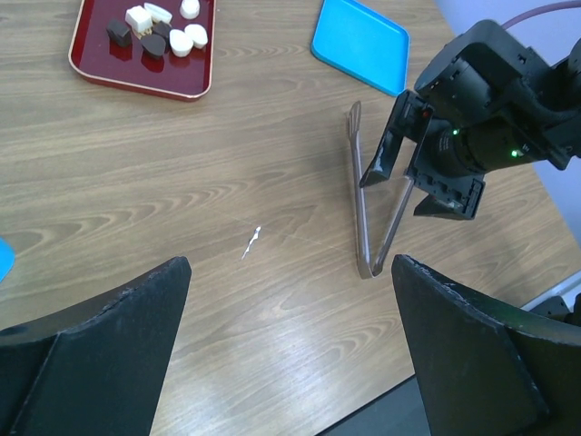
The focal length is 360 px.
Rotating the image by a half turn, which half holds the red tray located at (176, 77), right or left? Right.
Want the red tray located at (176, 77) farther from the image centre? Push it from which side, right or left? Right.
